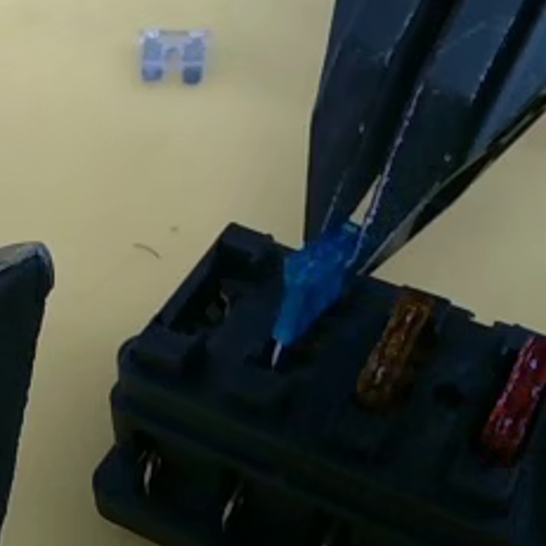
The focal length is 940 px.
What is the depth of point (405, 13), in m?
0.129
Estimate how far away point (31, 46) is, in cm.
24.7
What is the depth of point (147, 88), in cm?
23.3
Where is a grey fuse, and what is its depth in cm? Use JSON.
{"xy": [173, 62], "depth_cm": 23.9}
